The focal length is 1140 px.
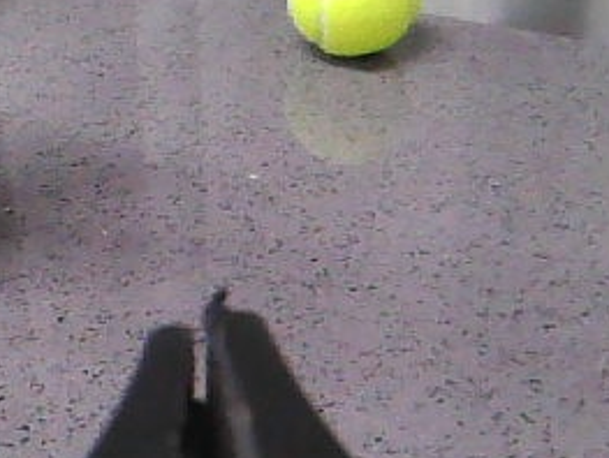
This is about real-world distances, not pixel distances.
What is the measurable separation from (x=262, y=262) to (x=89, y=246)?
69mm

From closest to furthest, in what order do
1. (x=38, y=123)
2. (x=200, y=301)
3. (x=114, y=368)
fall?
(x=114, y=368), (x=200, y=301), (x=38, y=123)

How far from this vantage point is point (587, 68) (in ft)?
1.956

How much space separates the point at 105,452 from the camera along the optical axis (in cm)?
8.8

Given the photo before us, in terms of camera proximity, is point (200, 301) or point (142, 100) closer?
point (200, 301)

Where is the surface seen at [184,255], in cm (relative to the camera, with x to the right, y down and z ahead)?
(-4.7, 1.1, 44.7)

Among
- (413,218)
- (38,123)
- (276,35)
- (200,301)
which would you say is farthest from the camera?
(276,35)

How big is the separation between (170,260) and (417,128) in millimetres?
152

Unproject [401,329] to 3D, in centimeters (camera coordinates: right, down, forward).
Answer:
(3.4, 3.5, 41.7)

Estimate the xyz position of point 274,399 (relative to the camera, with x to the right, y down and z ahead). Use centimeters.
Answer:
(-0.3, 1.4, 9.7)

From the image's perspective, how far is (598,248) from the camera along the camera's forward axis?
0.464 meters

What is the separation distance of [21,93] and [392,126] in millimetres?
182

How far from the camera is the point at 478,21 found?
0.641 m

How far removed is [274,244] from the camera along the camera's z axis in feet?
1.500

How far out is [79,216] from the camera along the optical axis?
1.528 feet

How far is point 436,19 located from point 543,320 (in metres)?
0.262

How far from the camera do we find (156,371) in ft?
0.334

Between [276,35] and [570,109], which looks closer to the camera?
[570,109]

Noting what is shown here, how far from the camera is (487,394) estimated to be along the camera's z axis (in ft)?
1.289

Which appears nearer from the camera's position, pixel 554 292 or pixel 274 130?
pixel 554 292

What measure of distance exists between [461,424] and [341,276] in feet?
0.268

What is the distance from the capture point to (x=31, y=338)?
402mm

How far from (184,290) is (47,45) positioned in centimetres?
22.8
